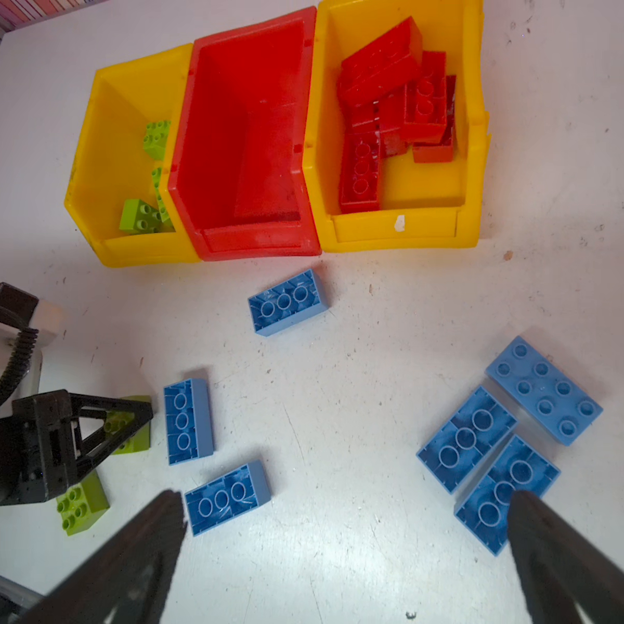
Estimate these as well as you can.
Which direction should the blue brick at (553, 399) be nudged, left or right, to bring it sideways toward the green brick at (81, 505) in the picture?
left
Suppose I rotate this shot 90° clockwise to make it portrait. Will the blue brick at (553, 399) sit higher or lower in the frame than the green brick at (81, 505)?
lower
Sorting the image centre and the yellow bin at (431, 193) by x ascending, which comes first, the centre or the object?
the centre
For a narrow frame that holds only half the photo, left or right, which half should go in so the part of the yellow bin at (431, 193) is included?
right
